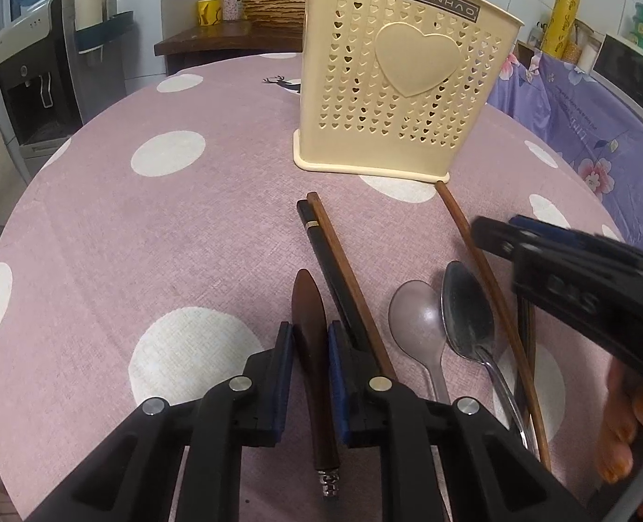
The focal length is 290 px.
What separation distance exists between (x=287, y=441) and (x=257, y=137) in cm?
22.5

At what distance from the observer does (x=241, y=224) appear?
0.546ft

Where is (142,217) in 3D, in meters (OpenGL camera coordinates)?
(-0.117, 0.028, -0.160)

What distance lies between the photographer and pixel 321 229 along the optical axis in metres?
0.164

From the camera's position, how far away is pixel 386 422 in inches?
2.57

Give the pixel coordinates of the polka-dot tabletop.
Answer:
[124,224]

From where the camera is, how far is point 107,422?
0.088 m

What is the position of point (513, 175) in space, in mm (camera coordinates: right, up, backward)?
(219, 95, -262)

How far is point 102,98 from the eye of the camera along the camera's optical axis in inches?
21.46

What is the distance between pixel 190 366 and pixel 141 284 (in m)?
0.055

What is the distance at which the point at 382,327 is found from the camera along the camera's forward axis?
138 millimetres

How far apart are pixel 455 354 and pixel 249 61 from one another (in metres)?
0.484

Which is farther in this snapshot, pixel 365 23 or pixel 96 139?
pixel 96 139

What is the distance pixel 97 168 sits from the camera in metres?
0.185

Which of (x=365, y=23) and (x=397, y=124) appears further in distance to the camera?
(x=397, y=124)

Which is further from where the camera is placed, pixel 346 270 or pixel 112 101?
pixel 112 101

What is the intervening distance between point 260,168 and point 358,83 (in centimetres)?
9.4

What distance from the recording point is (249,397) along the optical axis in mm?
74
